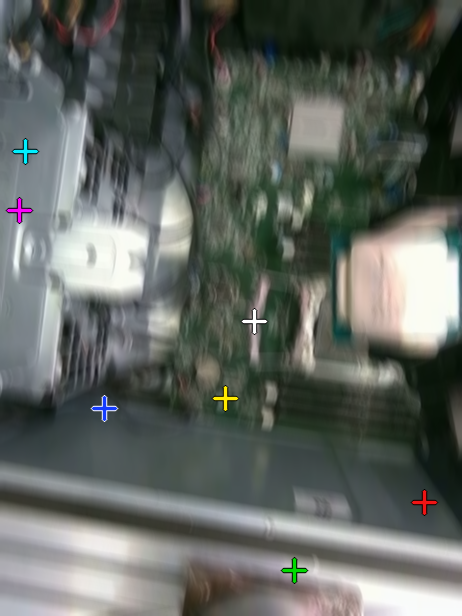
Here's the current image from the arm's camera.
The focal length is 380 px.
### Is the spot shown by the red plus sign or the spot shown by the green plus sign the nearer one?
The spot shown by the red plus sign

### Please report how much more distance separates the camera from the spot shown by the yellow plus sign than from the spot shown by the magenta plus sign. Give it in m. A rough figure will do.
0.07 m

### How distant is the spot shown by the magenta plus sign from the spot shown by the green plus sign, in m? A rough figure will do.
0.37 m

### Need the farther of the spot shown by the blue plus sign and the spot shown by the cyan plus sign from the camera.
The spot shown by the blue plus sign

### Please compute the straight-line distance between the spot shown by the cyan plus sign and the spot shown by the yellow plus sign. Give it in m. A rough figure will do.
0.23 m

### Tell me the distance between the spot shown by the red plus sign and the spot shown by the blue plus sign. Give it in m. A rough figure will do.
0.24 m

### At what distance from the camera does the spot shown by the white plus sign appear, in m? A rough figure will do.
0.31 m

